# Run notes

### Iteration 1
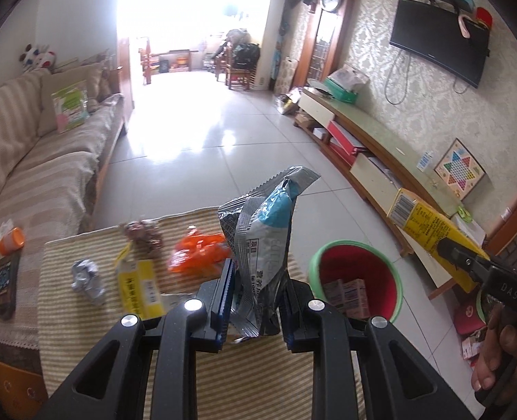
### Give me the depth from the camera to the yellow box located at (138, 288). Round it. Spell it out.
eleven inches

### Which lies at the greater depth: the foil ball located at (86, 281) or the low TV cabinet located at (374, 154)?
the low TV cabinet

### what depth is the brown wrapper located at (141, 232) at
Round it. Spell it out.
twelve inches

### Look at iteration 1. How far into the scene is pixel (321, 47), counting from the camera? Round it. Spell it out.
sixty-four inches


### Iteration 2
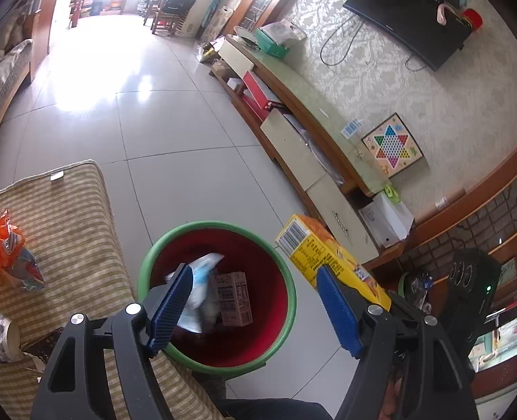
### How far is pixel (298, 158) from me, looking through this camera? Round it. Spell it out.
forty-two inches

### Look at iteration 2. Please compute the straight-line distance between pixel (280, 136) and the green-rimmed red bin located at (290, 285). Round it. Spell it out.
thirty-seven inches

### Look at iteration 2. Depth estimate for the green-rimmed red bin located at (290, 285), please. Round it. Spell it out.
thirteen inches

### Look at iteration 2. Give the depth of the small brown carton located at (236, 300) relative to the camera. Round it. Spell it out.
fifteen inches

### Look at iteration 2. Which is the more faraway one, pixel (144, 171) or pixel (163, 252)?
pixel (144, 171)

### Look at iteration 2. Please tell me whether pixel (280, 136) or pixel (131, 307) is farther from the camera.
pixel (280, 136)

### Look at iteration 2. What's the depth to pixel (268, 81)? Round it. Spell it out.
forty-two inches

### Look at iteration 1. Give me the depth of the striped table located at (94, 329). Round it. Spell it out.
nine inches

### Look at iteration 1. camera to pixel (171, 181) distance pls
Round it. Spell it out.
forty-five inches

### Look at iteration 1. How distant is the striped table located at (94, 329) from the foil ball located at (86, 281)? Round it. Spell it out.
three inches

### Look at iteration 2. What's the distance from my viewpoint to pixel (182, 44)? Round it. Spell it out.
sixty-seven inches

